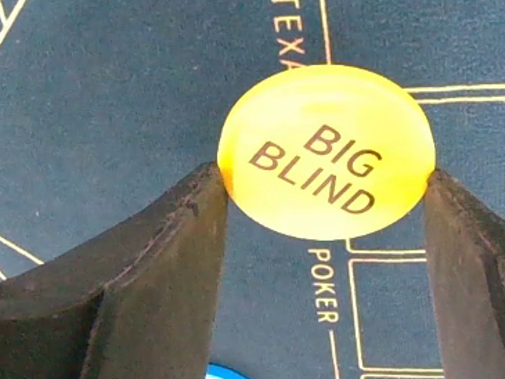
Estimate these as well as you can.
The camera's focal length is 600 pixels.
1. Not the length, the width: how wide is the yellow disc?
Probably around 1.9 inches.
